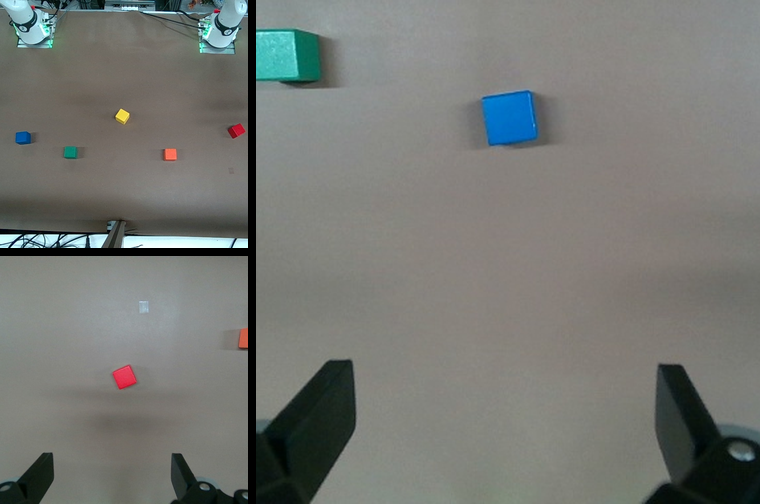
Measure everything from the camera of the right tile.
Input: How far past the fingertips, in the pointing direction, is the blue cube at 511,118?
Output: Approximately 36 cm.
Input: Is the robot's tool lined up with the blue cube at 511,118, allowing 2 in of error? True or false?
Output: false
